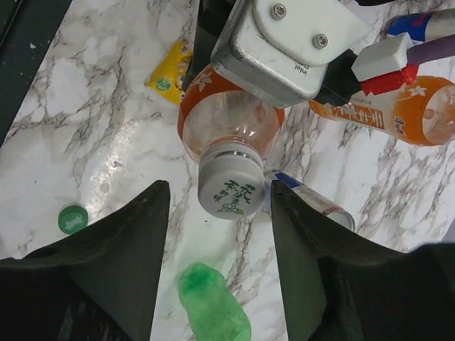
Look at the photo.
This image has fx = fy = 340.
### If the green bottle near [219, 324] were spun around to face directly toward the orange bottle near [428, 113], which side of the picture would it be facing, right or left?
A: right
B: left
A

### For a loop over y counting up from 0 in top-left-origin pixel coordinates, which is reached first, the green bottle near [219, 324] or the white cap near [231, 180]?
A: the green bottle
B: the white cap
B

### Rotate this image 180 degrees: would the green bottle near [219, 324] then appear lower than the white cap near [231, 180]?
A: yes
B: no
B

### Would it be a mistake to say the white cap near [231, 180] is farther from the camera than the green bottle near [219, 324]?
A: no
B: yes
B

